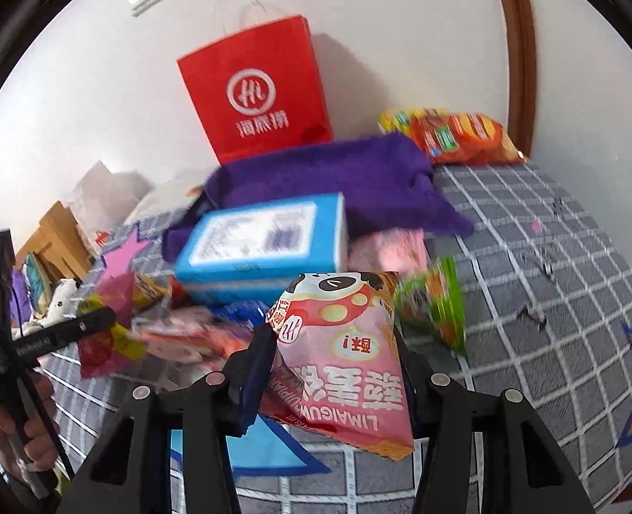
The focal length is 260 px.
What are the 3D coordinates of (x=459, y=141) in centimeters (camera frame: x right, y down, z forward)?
(21.9, -18.0, 32.2)

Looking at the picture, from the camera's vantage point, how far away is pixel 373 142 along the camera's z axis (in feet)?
1.259

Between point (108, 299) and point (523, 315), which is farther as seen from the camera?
point (108, 299)

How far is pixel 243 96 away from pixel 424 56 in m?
0.377

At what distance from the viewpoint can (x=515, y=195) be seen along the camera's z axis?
10.40 inches

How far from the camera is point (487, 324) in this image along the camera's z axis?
164 millimetres

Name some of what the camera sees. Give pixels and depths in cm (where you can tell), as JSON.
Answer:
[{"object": "pink panda snack bag", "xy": [344, 356], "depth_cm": 7.9}, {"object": "orange chip bag", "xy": [457, 138], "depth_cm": 32.3}, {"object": "cardboard box", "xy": [60, 239]}, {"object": "green bag", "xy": [436, 310], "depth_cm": 14.8}]

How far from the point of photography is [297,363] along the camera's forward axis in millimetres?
81

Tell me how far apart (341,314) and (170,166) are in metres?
0.672

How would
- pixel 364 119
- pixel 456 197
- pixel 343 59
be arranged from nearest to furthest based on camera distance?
1. pixel 456 197
2. pixel 343 59
3. pixel 364 119

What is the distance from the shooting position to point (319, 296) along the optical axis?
102 mm

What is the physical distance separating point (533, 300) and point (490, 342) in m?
0.064

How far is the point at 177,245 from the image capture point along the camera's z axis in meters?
0.308

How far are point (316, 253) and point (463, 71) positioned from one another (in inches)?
21.96

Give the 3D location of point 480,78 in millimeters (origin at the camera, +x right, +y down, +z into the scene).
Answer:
(367, -412, 386)

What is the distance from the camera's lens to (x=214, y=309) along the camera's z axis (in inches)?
9.27

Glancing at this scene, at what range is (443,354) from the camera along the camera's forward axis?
16.0cm

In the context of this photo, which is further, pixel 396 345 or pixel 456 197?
pixel 456 197
